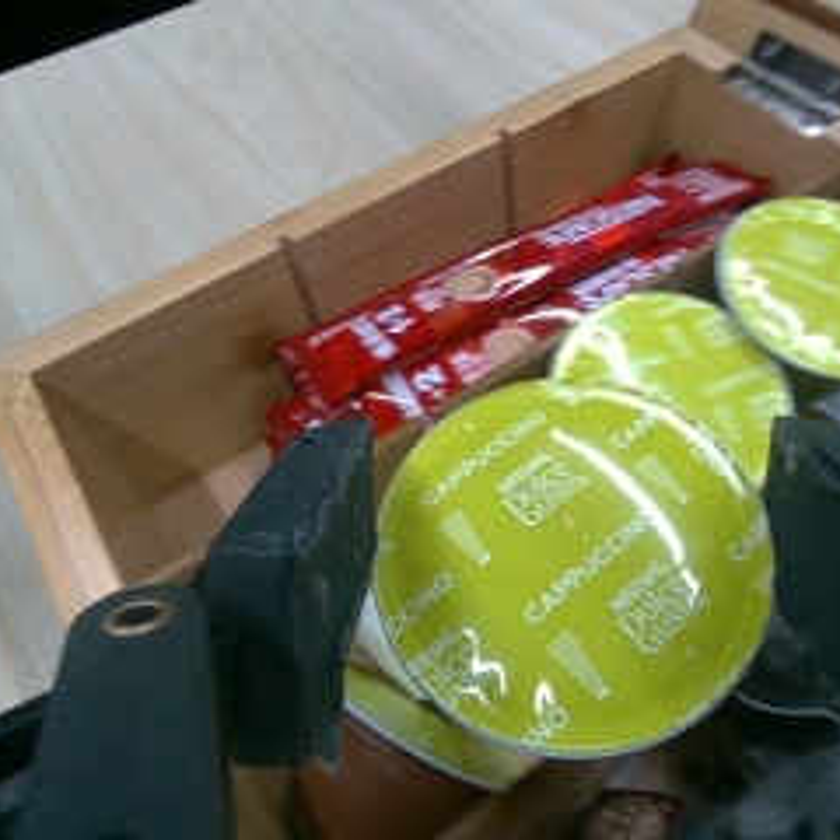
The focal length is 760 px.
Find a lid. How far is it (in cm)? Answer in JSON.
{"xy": [572, 558], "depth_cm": 9.4}
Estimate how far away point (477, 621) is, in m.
0.093
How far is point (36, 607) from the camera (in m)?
0.222
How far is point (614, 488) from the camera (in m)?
0.097
